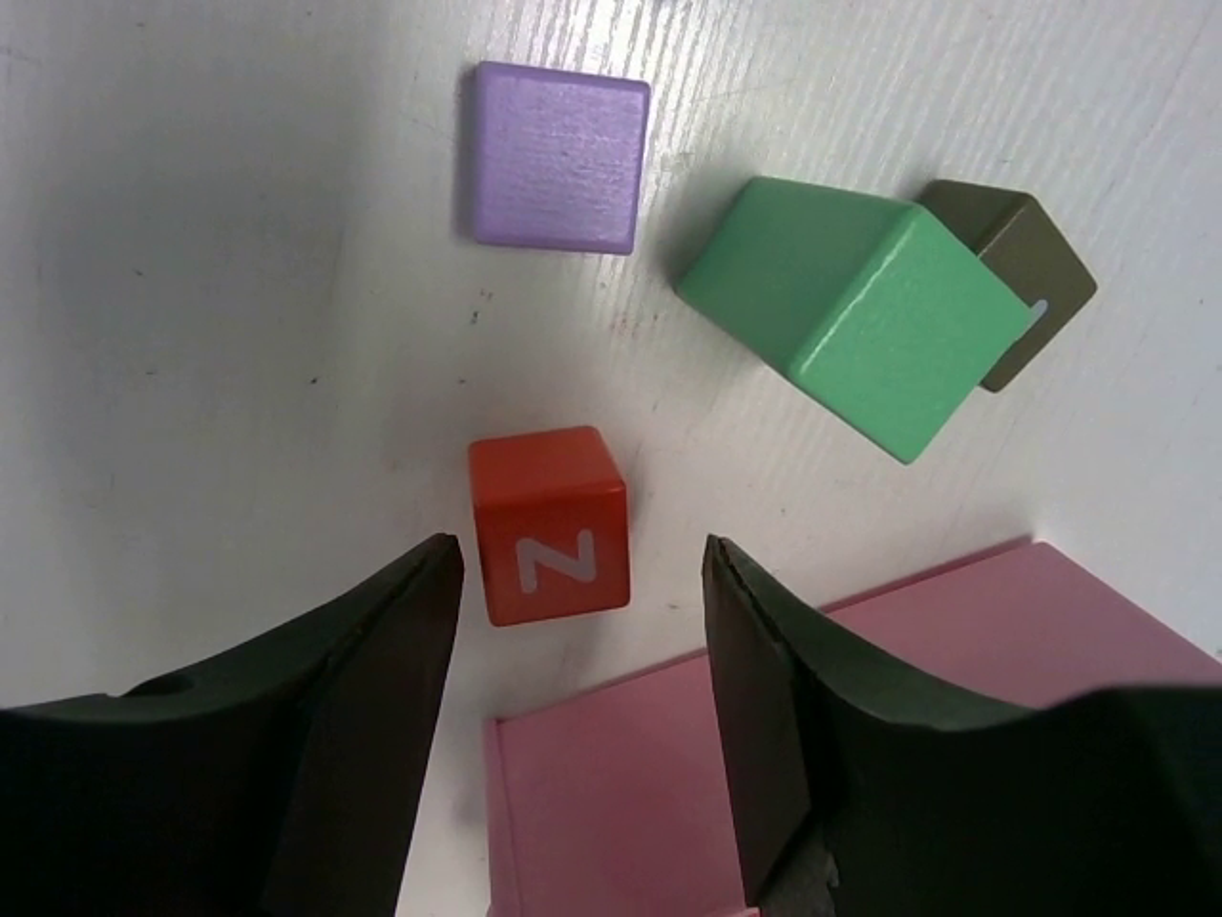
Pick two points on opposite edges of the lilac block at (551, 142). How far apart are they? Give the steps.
Physical size ≈ 2.9 cm
Edges: (540, 249), (559, 72)
Size in the image = sqrt((559 - 540)^2 + (249 - 72)^2) = 178 px
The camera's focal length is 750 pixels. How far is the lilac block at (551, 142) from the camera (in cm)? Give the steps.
Depth = focal length * physical size / size in the image = 750 * 2.9 / 178 = 12.2 cm
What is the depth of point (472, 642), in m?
0.188
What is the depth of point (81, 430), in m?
0.147
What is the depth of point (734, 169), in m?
0.151
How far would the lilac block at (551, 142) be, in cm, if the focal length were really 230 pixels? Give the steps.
Depth = focal length * physical size / size in the image = 230 * 2.9 / 178 = 3.7 cm
